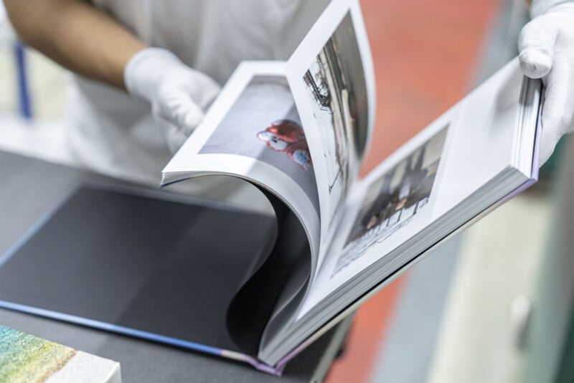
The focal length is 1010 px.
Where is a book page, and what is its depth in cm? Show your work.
Location: (430, 182)
Opposite edges: (298, 315), (520, 87)
Apparent span = sqrt((520 - 298)^2 + (315 - 87)^2) = 318 px
Physical span: about 29.3 cm
Depth = focal length * physical span / apparent span = 1010 * 29.3 / 318 = 93.1 cm
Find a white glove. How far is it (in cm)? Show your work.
Location: (170, 92)
Opposite edges: (138, 51), (196, 125)
Apparent span = sqrt((196 - 138)^2 + (125 - 51)^2) = 94 px
Physical span: about 10.1 cm
Depth = focal length * physical span / apparent span = 1010 * 10.1 / 94 = 108.5 cm
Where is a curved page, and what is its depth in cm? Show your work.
Location: (255, 142)
Opposite edges: (219, 95), (317, 249)
Apparent span = sqrt((317 - 219)^2 + (249 - 95)^2) = 183 px
Physical span: about 16.2 cm
Depth = focal length * physical span / apparent span = 1010 * 16.2 / 183 = 89.4 cm
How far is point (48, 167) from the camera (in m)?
1.153
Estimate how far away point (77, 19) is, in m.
1.185
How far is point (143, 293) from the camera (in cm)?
98.1
